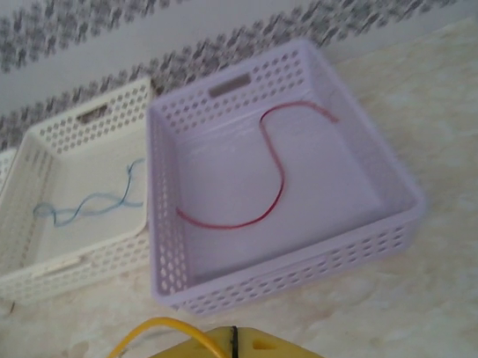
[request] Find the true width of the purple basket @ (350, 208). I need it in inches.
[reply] 10.0
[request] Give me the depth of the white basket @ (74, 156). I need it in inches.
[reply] 25.9
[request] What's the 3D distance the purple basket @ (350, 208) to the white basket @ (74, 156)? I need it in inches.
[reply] 20.6
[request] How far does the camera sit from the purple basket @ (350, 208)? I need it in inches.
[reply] 15.5
